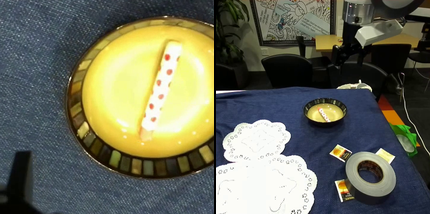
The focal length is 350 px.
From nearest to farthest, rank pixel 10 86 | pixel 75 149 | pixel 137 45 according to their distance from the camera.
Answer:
pixel 137 45 < pixel 10 86 < pixel 75 149

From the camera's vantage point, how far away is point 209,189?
1.668ft

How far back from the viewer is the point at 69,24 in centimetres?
39.7

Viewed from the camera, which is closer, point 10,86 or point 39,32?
point 39,32

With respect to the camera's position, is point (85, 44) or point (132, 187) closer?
point (85, 44)

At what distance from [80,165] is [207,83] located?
20.0 centimetres

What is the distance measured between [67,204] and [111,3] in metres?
0.31

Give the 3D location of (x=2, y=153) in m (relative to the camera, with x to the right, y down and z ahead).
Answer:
(-0.148, 0.066, 0.487)

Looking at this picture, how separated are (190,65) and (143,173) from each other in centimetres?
13.5

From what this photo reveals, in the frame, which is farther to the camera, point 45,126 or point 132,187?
point 132,187

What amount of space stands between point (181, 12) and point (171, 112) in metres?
0.12

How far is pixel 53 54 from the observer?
0.41 m

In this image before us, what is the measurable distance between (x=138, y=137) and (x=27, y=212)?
1.130ft

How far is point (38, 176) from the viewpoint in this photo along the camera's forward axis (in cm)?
50.7

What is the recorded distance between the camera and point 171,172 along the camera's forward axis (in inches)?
16.74

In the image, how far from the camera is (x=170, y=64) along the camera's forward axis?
15.75 inches

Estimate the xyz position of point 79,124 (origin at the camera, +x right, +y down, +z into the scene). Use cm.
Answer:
(-3.2, 2.0, 40.5)

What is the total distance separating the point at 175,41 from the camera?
38.9 cm

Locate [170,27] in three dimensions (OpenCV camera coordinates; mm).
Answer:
(61, -78, 364)

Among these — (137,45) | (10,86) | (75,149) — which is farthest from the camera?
(75,149)

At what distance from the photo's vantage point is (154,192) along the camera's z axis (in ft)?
1.69

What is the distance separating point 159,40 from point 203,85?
0.248ft

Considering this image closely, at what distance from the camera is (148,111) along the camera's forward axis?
0.43 m
